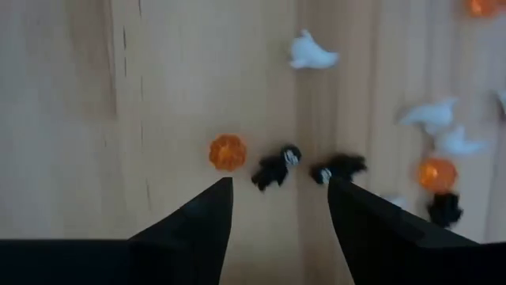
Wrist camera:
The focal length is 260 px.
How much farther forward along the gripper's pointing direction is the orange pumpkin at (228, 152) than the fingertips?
~4.9 cm

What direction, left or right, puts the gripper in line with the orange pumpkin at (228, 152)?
left

